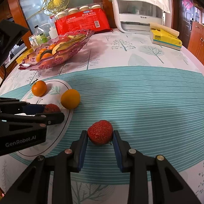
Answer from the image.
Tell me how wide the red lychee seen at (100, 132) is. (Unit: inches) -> 1.2 in.
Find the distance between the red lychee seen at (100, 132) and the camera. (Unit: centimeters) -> 10.9 cm.
